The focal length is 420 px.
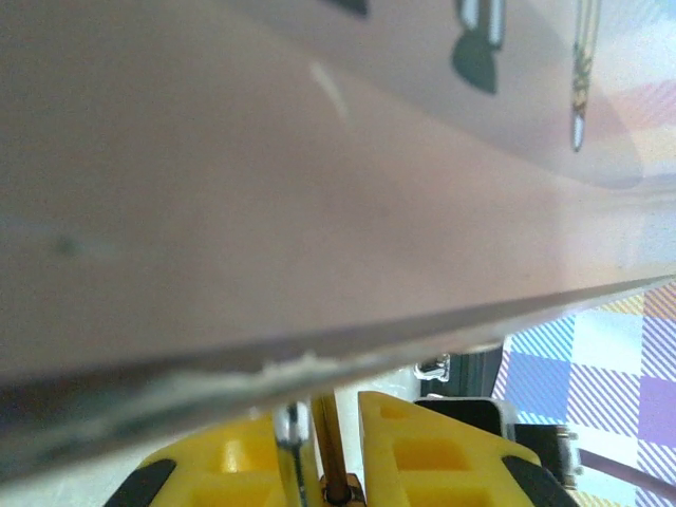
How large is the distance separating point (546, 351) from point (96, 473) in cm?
67.6

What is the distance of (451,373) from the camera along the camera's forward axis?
0.43 m

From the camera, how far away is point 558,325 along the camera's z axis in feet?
2.17

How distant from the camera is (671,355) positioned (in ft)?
1.93

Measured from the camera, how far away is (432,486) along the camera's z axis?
0.06 metres

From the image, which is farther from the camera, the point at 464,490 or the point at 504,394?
the point at 504,394

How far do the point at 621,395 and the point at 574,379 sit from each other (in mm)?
62

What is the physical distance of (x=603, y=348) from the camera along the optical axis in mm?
625

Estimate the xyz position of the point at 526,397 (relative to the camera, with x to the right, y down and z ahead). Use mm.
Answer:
(305, 224, 644)

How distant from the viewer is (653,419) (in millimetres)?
573

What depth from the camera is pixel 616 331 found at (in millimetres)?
626

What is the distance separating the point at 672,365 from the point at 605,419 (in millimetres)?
120

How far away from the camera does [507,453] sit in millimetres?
63

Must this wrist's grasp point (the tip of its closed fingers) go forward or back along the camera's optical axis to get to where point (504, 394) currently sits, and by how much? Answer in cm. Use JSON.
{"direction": "forward", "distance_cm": 56.6}

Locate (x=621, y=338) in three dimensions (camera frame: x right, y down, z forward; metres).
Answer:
(0.437, 0.126, 0.619)

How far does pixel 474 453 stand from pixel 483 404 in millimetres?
125

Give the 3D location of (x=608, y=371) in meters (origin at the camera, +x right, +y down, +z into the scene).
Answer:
(0.414, 0.174, 0.613)

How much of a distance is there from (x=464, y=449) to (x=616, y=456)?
0.68 metres

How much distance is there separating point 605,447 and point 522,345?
6.81 inches

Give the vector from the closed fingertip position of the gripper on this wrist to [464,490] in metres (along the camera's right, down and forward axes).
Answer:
(0.018, -0.002, -0.035)

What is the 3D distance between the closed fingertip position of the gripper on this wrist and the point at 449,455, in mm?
30

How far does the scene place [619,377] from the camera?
60.4cm
